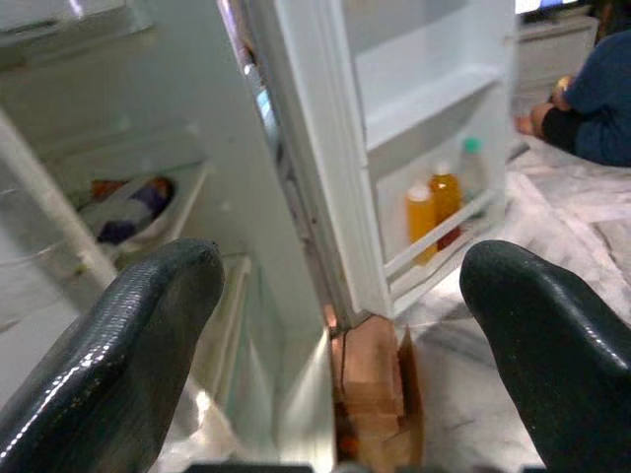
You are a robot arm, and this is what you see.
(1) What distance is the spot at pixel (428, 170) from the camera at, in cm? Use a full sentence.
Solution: The estimated depth of the spot at pixel (428, 170) from the camera is 73.4 cm.
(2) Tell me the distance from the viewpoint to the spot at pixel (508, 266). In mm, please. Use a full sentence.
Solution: The distance from the camera to the spot at pixel (508, 266) is 85 mm.
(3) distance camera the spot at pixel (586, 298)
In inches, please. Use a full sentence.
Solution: The camera sees the spot at pixel (586, 298) at a depth of 2.7 in.
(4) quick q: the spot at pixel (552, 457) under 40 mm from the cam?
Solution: no
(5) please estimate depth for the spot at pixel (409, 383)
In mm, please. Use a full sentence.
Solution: Looking through the camera, the spot at pixel (409, 383) is about 854 mm away.
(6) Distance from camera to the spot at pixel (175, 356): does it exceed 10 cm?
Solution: no
